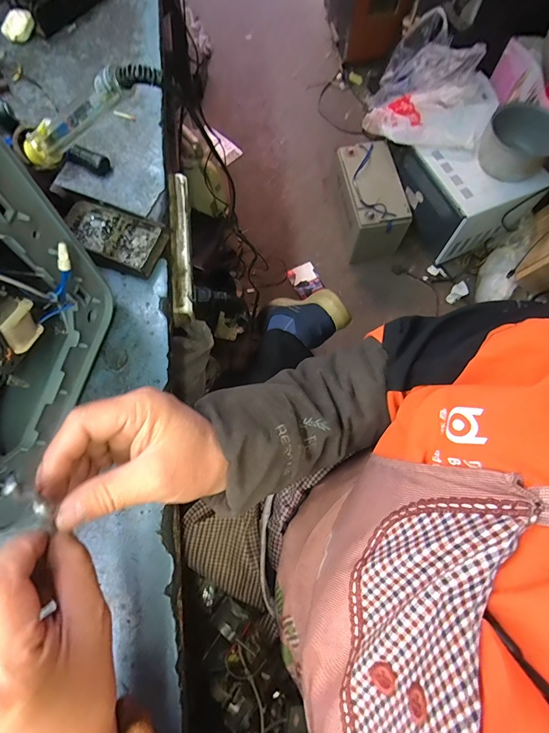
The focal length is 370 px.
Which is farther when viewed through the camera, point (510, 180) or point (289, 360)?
point (510, 180)

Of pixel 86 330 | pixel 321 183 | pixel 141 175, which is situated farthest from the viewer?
pixel 321 183

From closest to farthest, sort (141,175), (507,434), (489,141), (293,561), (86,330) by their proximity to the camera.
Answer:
(507,434), (293,561), (86,330), (141,175), (489,141)

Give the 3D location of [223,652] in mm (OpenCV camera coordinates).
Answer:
(-144, 798, 1045)

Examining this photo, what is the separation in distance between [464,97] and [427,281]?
707 millimetres

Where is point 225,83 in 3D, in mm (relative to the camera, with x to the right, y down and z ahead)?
(-210, -1221, 1615)

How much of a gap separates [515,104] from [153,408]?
2129mm

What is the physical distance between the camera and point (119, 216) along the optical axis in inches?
18.14

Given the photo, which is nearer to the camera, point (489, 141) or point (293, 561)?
point (293, 561)

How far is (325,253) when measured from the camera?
142.4 cm

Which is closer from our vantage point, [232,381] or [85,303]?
[85,303]

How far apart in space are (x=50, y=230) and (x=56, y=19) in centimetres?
53.8

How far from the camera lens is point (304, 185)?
4.850ft

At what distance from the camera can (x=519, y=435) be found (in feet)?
0.663

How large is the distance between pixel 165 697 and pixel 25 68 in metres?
0.814

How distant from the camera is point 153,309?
0.437m

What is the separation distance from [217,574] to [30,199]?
489 millimetres

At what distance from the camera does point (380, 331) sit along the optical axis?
38.0 cm

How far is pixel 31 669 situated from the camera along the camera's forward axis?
0.170m

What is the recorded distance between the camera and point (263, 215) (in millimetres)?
1503

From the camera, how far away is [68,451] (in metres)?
0.236

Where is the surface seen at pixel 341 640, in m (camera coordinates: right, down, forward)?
(0.044, 0.181, 0.248)

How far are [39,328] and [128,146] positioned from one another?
329 millimetres
